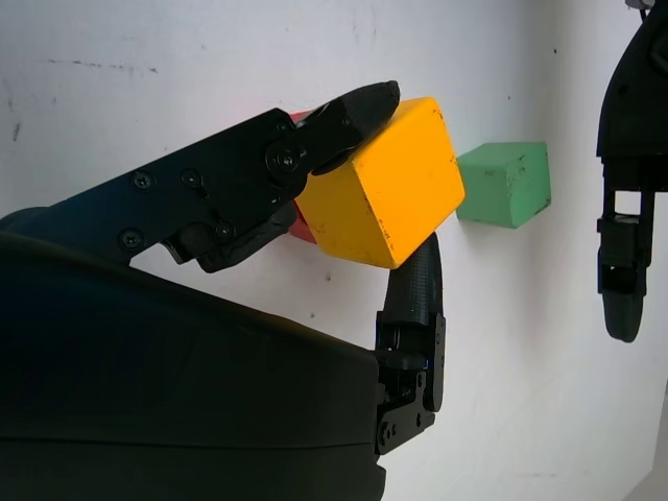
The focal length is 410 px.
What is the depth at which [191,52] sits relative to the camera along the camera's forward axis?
0.625 feet

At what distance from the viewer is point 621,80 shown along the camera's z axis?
22.8 cm

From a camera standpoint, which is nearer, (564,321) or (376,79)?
(376,79)

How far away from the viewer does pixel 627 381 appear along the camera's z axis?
0.60 m

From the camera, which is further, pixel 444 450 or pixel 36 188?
pixel 444 450

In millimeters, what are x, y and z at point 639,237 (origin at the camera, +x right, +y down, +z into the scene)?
(176, -8, 241)

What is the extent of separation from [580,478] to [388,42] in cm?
64.7

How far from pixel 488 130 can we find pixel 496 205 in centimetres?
6.9

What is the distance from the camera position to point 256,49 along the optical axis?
207 millimetres

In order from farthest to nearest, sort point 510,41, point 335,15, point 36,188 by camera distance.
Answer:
point 510,41, point 335,15, point 36,188

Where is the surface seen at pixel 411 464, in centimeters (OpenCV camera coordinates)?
(6.0, 18.7, 35.7)

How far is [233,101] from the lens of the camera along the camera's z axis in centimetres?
20.6

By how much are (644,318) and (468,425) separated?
14.81 inches

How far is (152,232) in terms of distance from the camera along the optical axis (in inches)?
2.94

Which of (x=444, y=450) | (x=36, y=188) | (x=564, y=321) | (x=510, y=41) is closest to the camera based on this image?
(x=36, y=188)

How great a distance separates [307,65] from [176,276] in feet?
0.44

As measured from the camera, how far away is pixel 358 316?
28.4 cm

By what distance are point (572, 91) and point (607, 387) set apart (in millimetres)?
424

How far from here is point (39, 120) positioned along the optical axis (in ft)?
0.54

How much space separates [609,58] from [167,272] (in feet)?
1.41

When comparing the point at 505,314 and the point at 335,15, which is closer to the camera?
the point at 335,15

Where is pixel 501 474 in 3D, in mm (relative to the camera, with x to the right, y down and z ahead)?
(176, 248, 452)

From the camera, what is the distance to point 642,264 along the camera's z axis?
0.25 m
